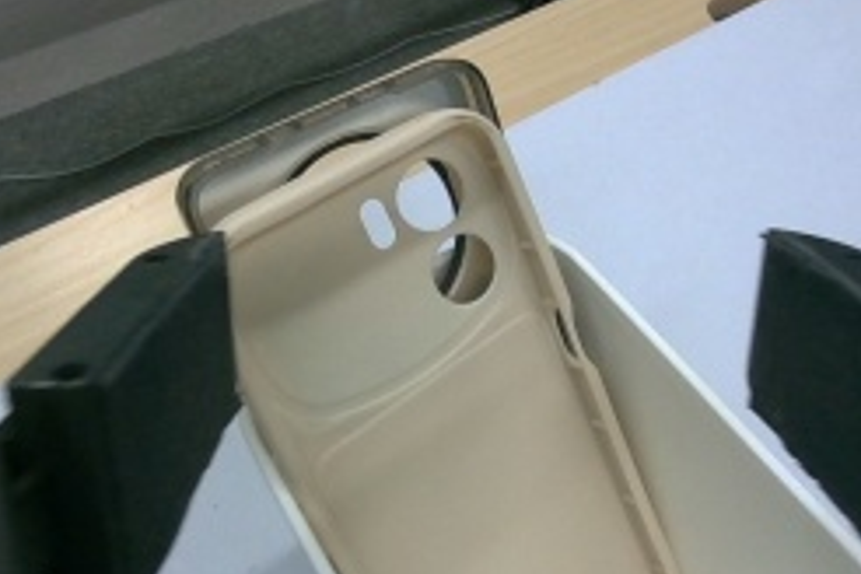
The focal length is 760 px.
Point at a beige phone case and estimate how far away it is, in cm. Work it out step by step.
Location: (421, 386)
Edges: (287, 480), (586, 361)
Apparent size = √((586 - 287)² + (480 - 361)²) = 322 px
True size ≈ 8.2 cm
Distance = focal length × true size / apparent size = 760 × 8.2 / 322 = 19.4 cm
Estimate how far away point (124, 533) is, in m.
0.069
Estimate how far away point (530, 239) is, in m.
0.191
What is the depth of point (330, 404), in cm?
17.8
